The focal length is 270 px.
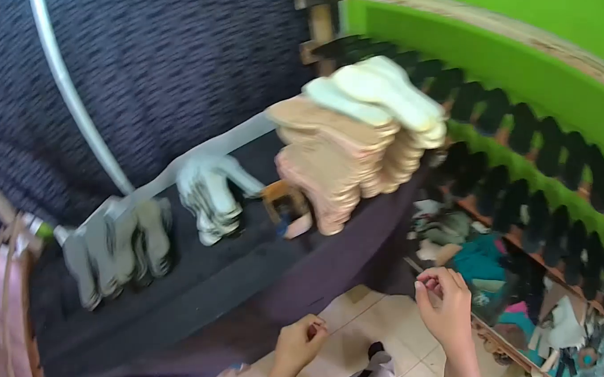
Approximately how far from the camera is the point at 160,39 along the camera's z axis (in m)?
0.669

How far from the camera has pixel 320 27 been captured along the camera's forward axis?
894 mm

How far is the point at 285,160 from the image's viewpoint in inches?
27.34

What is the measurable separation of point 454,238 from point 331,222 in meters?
0.470

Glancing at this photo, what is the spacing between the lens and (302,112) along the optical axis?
1.829 feet

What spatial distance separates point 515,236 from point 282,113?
634 millimetres

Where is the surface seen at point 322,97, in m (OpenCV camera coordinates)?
(0.042, -0.194, 0.564)

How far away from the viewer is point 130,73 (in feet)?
2.196

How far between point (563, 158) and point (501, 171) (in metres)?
0.358

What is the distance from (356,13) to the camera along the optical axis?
3.361 feet

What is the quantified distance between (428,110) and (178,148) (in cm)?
82.7

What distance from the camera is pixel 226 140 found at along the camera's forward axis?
965 millimetres

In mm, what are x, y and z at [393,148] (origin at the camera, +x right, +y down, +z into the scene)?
(208, -89, 593)

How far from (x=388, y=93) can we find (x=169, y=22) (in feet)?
2.249

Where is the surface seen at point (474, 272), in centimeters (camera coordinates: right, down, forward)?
(52.1, 27.9, 69.8)

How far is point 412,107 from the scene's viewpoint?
1.650 ft

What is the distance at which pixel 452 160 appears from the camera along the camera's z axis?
0.761 metres

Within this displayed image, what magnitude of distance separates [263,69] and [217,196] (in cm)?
53.6
